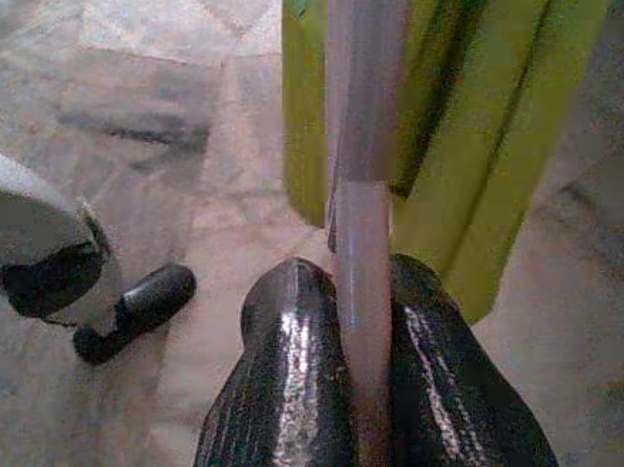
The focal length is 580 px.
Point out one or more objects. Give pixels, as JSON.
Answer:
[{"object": "hanger bar", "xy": [362, 191]}, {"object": "garment", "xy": [506, 77]}]

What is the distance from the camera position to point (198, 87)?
913 mm

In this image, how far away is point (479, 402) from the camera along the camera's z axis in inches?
2.39

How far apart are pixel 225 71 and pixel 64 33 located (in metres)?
0.298

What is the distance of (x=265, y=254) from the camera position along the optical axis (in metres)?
0.807

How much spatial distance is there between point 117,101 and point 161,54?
108 millimetres

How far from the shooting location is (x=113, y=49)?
95.2cm

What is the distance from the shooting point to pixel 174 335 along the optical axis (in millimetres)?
773

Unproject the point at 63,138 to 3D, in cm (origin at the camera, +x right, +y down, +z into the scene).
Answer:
(-39.2, -14.8, 89.9)

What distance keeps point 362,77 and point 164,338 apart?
29.70 inches

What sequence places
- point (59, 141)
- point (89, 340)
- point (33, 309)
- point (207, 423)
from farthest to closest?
point (59, 141) → point (89, 340) → point (33, 309) → point (207, 423)

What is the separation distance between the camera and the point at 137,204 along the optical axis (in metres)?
0.849

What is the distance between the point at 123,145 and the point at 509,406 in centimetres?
89.5

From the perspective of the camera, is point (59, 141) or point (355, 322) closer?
point (355, 322)

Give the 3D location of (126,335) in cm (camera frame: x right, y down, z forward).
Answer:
(-24.6, 13.5, 75.2)

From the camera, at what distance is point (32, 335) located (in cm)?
78.7

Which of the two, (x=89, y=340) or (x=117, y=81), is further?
(x=117, y=81)

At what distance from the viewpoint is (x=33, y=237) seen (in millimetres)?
418
